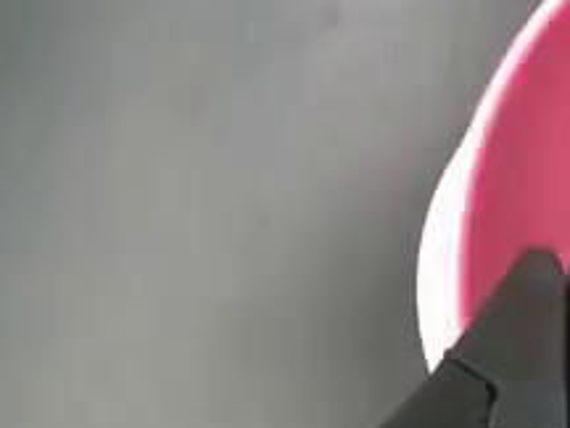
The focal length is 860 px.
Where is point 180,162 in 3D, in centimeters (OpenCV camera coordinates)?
(-3.6, -1.9, 33.2)

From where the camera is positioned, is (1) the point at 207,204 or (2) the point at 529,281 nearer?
(2) the point at 529,281

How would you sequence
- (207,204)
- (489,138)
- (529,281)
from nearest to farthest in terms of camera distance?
(529,281)
(489,138)
(207,204)

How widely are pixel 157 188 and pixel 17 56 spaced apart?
7.0 centimetres

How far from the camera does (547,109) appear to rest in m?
0.23

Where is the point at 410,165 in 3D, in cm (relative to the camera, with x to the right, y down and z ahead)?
(4.8, -1.8, 32.4)

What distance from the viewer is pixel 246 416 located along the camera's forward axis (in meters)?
0.32

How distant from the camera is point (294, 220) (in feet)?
1.07

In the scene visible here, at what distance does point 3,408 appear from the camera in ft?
1.09

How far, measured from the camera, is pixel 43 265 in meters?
0.33

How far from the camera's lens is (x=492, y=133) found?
221 mm

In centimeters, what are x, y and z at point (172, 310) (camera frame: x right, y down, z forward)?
(-3.8, 3.4, 32.9)

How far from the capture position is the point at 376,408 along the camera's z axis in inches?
12.61

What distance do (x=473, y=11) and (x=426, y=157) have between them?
61 millimetres

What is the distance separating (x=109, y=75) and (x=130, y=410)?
12.1 centimetres

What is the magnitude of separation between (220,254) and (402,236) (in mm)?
67

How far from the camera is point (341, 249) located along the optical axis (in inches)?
12.78

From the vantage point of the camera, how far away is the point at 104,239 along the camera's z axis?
0.33m

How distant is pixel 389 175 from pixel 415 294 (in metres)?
0.05

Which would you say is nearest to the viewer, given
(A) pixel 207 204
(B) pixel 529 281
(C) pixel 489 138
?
(B) pixel 529 281
